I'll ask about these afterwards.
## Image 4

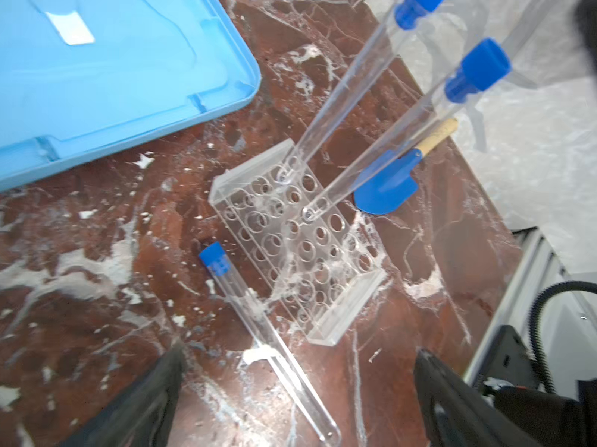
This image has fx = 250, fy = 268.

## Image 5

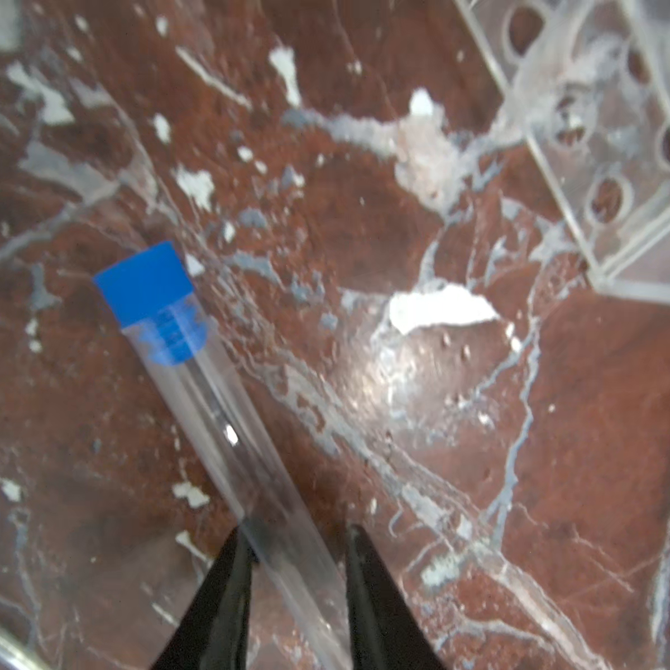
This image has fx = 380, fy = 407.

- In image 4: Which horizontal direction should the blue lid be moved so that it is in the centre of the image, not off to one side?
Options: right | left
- left
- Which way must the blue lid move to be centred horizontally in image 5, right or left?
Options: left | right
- right
